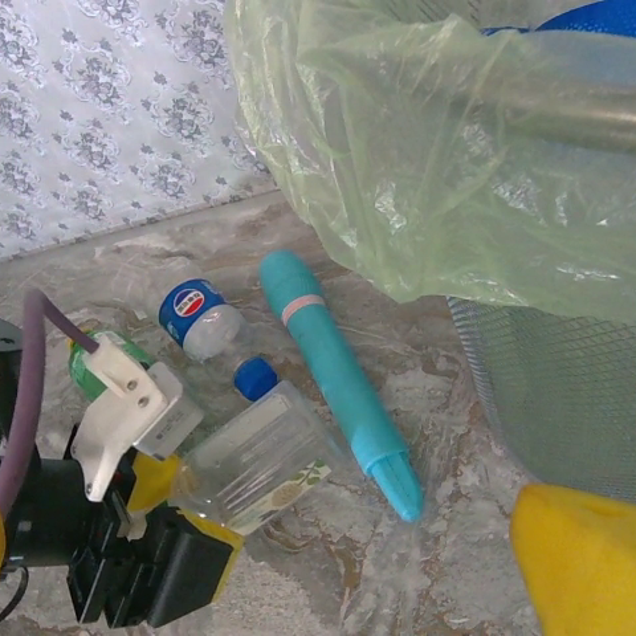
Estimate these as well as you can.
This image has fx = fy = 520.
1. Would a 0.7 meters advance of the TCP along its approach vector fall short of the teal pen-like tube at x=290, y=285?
No.
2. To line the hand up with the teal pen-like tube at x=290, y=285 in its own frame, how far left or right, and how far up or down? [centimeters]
Go 3.1 centimeters to the right and 8.0 centimeters down.
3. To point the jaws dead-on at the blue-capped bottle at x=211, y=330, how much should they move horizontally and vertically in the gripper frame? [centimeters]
The sideways and vertical offset from the gripper's axis to the blue-capped bottle at x=211, y=330 is 3.2 centimeters to the left and 11.2 centimeters down.
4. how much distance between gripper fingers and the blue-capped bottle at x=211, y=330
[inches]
12.6 inches in a straight line.
